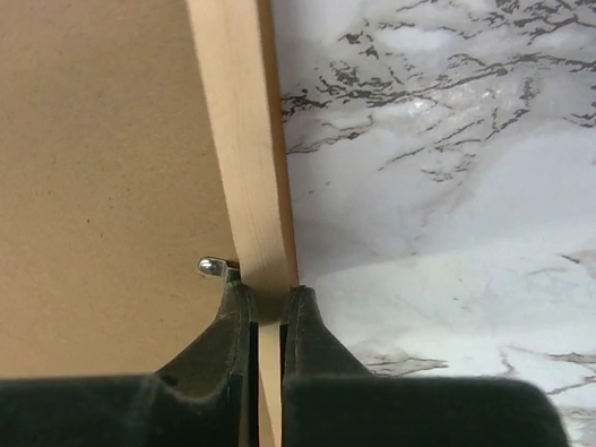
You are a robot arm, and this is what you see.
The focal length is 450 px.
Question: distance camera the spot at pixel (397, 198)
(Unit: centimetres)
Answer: The estimated depth of the spot at pixel (397, 198) from the camera is 13.9 centimetres.

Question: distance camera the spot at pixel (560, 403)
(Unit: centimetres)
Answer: The estimated depth of the spot at pixel (560, 403) from the camera is 18.8 centimetres.

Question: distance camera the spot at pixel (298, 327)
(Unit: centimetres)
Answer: The estimated depth of the spot at pixel (298, 327) from the camera is 10.2 centimetres.

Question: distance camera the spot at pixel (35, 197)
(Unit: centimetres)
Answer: The estimated depth of the spot at pixel (35, 197) from the camera is 14.4 centimetres.

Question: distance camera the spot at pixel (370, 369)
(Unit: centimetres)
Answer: The estimated depth of the spot at pixel (370, 369) from the camera is 18.6 centimetres.

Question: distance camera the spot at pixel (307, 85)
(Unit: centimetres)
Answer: The estimated depth of the spot at pixel (307, 85) from the camera is 12.2 centimetres.

